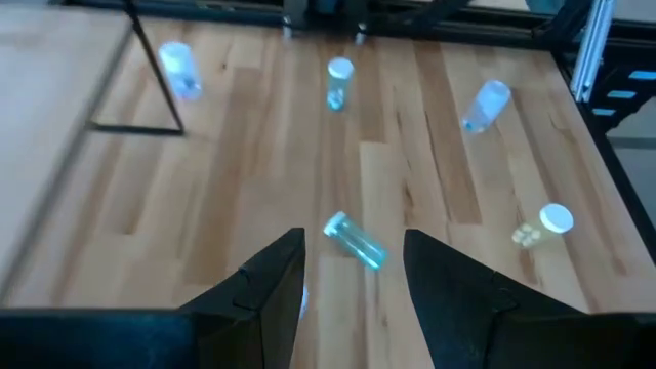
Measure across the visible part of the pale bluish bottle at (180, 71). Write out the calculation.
Actual span ~ 7.0 cm
Opposite edges: (171, 42), (190, 99)
Span in the image = sqrt((190 - 171)**2 + (99 - 42)**2) = 60 px
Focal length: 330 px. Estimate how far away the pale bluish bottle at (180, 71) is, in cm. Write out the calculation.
Distance from the camera = focal length * actual span / span in the image = 330 * 7.0 / 60 = 38.5 cm
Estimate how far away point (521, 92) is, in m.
0.471
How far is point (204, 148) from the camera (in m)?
0.376
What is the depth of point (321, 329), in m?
0.294
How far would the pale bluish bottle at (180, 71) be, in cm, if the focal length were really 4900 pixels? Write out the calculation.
Distance from the camera = focal length * actual span / span in the image = 4900 * 7.0 / 60 = 571.7 cm
